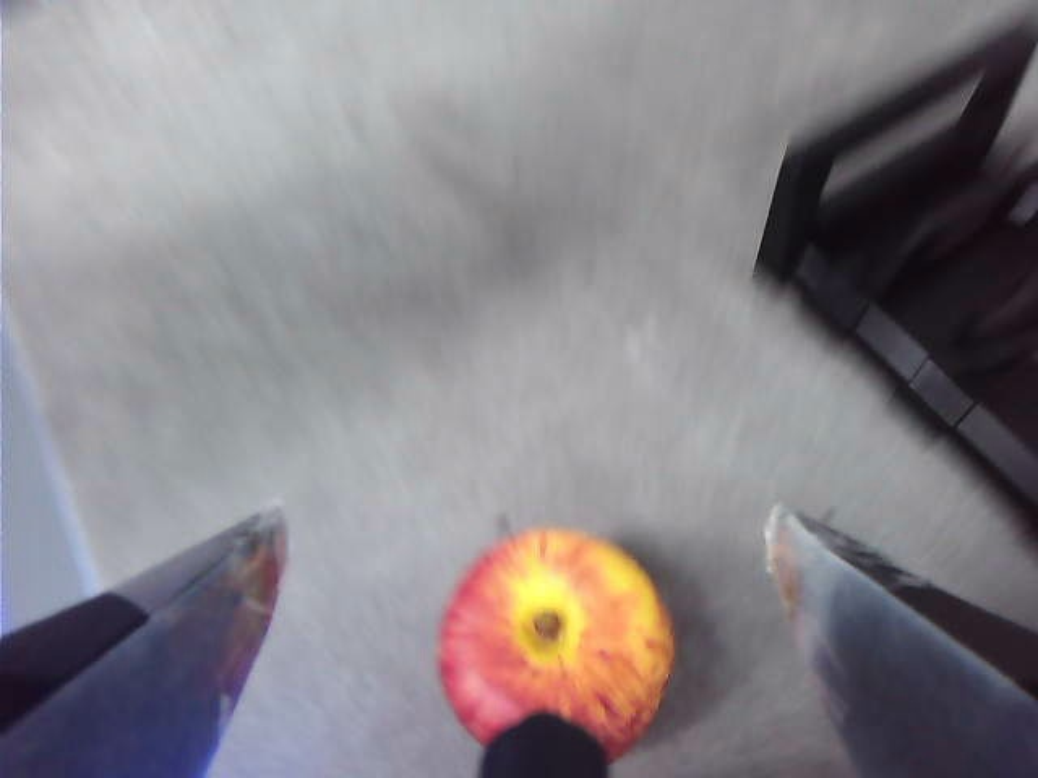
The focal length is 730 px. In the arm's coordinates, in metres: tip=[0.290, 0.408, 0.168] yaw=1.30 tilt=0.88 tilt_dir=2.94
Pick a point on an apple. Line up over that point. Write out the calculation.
Apple: at (557, 623)
Going straight down, the gripper lands at: (552, 623)
Gap right in the image ≈ 0.001 m
Gap up in the image ≈ 0.000 m
Image right, in the arm's axes = (cos(yaw), sin(yaw)) = (cos(1.30), sin(1.30)) = (0.267, 0.964)
Image up, in the arm's axes = (-sin(yaw), cos(yaw)) = (-0.964, 0.267)
Move = gap right × image right + gap up × image up = 0.001 × (0.267, 0.964) + 0.000 × (-0.964, 0.267) = (0.000, 0.001) m
Goal = tip + move = (0.290, 0.408) + (0.000, 0.001) = (0.290, 0.409) m
Length of the move = √(0.000² + 0.001²) = 0.001 m
Lined up before moving (within 0.02 m)? 0.001 < 0.02, so yes
